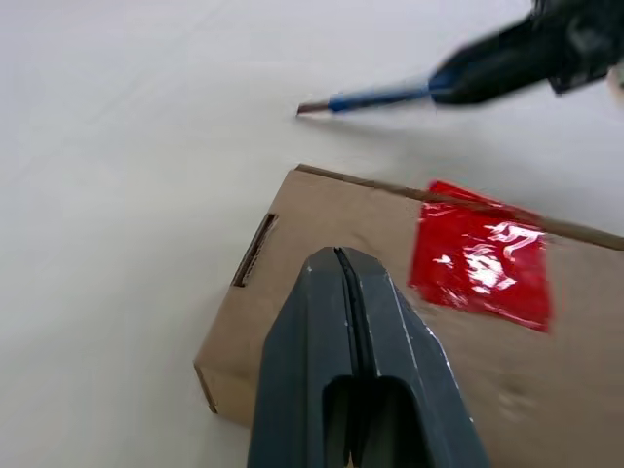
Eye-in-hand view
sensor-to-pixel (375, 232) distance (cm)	12.8
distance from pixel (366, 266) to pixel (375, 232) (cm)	5.2
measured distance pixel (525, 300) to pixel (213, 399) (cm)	10.4
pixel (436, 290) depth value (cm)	11.6
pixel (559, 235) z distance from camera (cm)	13.1
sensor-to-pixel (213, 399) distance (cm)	12.8
